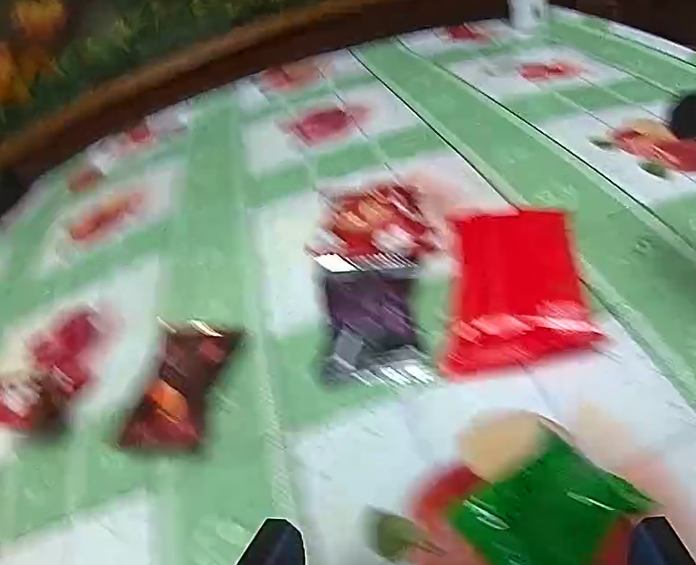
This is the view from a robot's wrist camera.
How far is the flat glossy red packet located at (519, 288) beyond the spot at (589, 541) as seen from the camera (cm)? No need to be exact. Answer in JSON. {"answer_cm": 8}
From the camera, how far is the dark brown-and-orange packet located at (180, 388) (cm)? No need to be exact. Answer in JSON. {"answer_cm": 23}
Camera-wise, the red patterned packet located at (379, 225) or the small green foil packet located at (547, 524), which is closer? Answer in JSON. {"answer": "small green foil packet"}
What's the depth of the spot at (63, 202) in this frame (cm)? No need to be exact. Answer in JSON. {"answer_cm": 55}
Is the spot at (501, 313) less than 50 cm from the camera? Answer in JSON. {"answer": true}
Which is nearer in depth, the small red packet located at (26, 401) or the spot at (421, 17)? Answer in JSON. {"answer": "small red packet located at (26, 401)"}
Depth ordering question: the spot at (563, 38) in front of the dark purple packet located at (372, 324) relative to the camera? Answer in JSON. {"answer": false}
